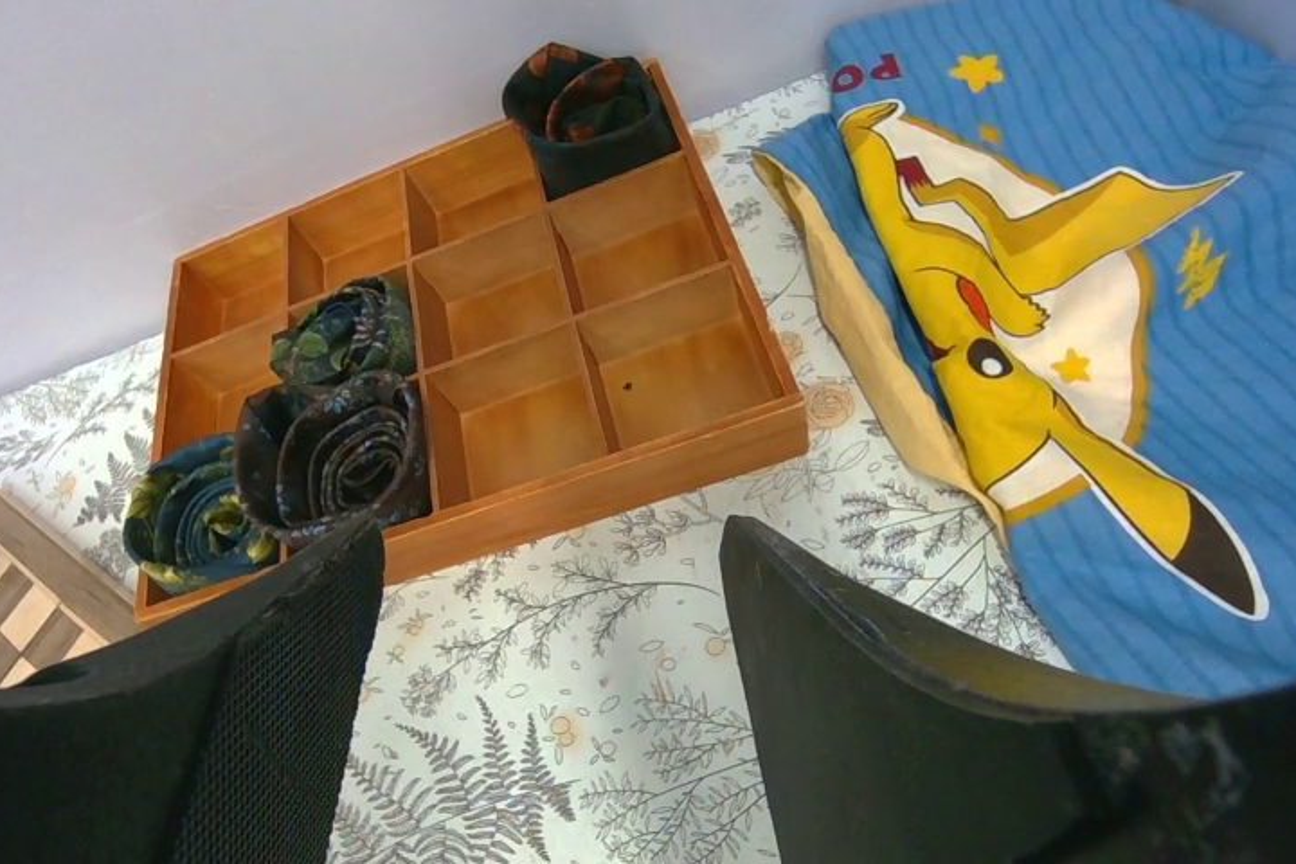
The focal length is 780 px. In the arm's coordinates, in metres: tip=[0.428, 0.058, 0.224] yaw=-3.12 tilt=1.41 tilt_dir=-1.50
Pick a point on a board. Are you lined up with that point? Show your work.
Board: at (38, 612)
Spot straight below the gripper: (721, 728)
Gap right in the picture ≈ -0.378 m
Gap up in the picture ≈ 0.079 m
Picture right, in the arm's axes = (cos(yaw), sin(yaw)) = (cos(-3.12), sin(-3.12)) = (-1.000, -0.022)
Picture up, in the arm's axes = (-sin(yaw), cos(yaw)) = (0.022, -1.000)
Move = gap right · picture right + gap up · picture up = -0.378 · (-1.000, -0.022) + 0.079 · (0.022, -1.000) = (0.380, -0.071) m
New position = tip + move = (0.428, 0.058) + (0.380, -0.071) = (0.808, -0.013) m
Length of the move = √(0.380² + (-0.071)²) = 0.387 m
Lined up (within 0.02 m)? 0.387 ≥ 0.02, so no
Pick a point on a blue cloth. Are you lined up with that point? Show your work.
Blue cloth: at (1136, 90)
Spot straight below the gripper: (721, 728)
Gap right in the picture ≈ 0.247 m
Gap up in the picture ≈ 0.295 m
Picture right, in the arm's axes = (cos(yaw), sin(yaw)) = (cos(-3.12), sin(-3.12)) = (-1.000, -0.022)
Picture up, in the arm's axes = (-sin(yaw), cos(yaw)) = (0.022, -1.000)
Move = gap right · picture right + gap up · picture up = 0.247 · (-1.000, -0.022) + 0.295 · (0.022, -1.000) = (-0.241, -0.300) m
New position = tip + move = (0.428, 0.058) + (-0.241, -0.300) = (0.187, -0.242) m
Length of the move = √((-0.241)² + (-0.300)²) = 0.385 m
Lined up (within 0.02 m)? 0.385 ≥ 0.02, so no
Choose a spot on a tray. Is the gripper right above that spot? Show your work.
Tray: at (616, 404)
Spot straight below the gripper: (721, 728)
Gap right in the picture ≈ -0.036 m
Gap up in the picture ≈ 0.165 m
Picture right, in the arm's axes = (cos(yaw), sin(yaw)) = (cos(-3.12), sin(-3.12)) = (-1.000, -0.022)
Picture up, in the arm's axes = (-sin(yaw), cos(yaw)) = (0.022, -1.000)
Move = gap right · picture right + gap up · picture up = -0.036 · (-1.000, -0.022) + 0.165 · (0.022, -1.000) = (0.040, -0.164) m
New position = tip + move = (0.428, 0.058) + (0.040, -0.164) = (0.468, -0.106) m
Length of the move = √(0.040² + (-0.164)²) = 0.169 m
Lined up (within 0.02 m)? 0.169 ≥ 0.02, so no
